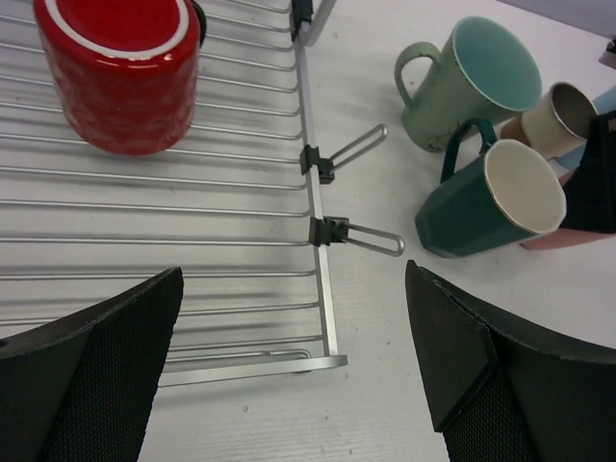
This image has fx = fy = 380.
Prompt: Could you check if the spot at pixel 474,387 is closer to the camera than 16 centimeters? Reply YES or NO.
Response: YES

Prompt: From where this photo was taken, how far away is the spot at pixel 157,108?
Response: 22.7 centimeters

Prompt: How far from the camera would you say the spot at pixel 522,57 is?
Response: 37.3 centimeters

